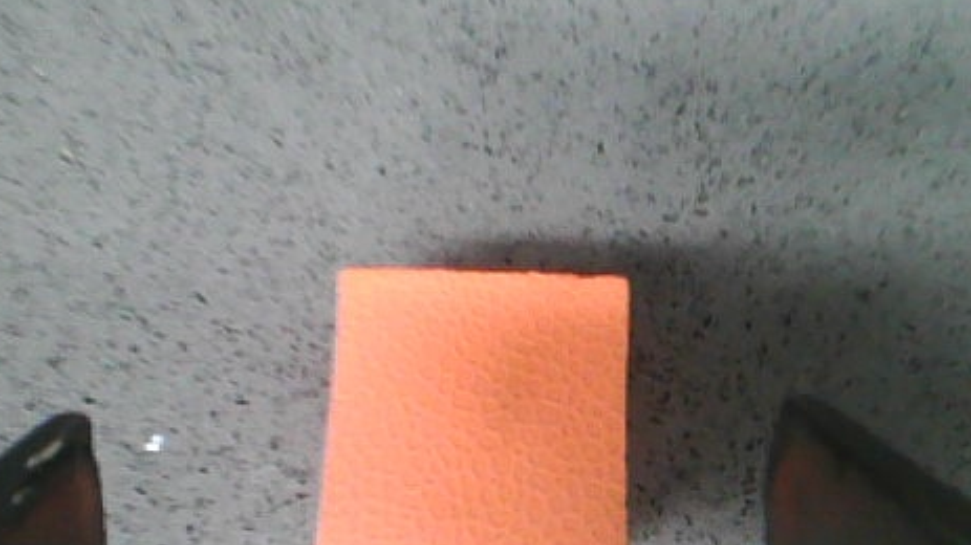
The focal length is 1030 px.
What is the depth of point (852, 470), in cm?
9.6
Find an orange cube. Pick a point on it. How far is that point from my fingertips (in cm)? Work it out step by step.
Where the fingertips would meet: at (458, 485), depth ≈ 11.7 cm
Orange cube: at (477, 393), depth ≈ 20.3 cm
Ahead = object depth − fingertip depth = 20.3 − 11.7 = 8.6 cm
Right of the fingertips ≈ 0.6 cm
Down from the fingertips ≈ 0.6 cm
Total distance = √(ahead² + right² + down²) = √(8.6² + 0.6² + 0.6²) = 8.6 cm
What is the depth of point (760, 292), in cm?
26.3
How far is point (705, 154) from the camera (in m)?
0.27
